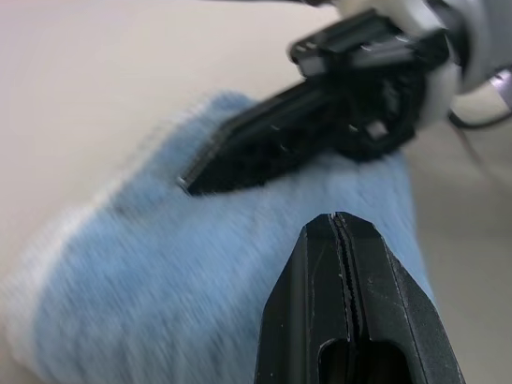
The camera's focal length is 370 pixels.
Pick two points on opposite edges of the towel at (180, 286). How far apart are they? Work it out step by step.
True size ≈ 13.6 cm
Edge pixels: (39, 377), (388, 155)
Apparent size = √((388 − 39)² + (377 − 155)²) = 414 px
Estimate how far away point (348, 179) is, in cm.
14.1
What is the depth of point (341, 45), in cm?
13.0
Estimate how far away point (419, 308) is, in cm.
6.6
